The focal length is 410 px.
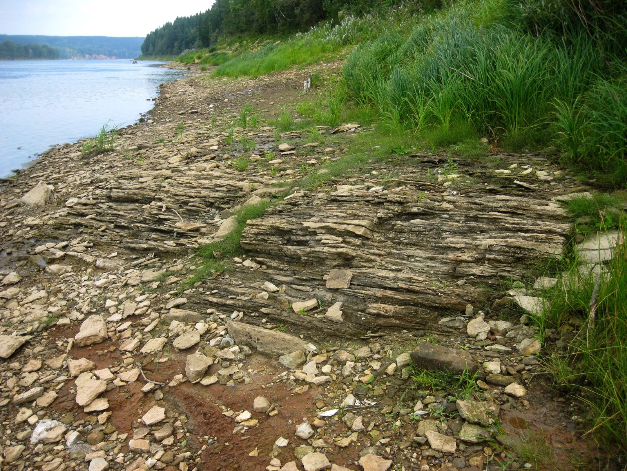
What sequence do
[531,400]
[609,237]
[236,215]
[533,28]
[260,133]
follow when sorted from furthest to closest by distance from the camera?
[260,133] → [533,28] → [236,215] → [609,237] → [531,400]

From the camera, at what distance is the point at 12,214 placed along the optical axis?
6652mm

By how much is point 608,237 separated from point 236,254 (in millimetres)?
3129

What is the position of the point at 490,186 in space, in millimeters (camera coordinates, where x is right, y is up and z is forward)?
(1733, 479, 4059)

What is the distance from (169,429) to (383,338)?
4.99ft

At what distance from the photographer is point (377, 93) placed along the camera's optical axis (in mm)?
7023

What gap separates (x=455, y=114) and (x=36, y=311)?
211 inches

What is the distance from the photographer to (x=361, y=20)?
16016 mm

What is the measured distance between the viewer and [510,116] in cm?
500

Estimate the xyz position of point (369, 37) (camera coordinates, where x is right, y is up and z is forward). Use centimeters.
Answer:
(184, 644, 1350)

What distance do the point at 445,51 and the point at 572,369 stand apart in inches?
203

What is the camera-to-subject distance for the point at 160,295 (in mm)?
3982

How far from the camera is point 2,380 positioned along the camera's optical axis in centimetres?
321

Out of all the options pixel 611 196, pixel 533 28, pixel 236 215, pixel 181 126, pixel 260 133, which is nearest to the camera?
pixel 611 196

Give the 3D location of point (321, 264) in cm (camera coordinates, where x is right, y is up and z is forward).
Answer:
(7, -26, 367)

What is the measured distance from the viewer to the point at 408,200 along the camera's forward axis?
4039 millimetres

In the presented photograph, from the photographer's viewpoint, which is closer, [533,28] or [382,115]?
[533,28]

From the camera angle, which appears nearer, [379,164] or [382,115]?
[379,164]

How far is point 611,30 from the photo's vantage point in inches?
188

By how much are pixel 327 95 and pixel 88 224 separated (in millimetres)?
5673

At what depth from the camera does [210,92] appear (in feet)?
52.3

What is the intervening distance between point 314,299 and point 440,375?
1213mm

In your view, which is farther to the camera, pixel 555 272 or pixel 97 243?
pixel 97 243
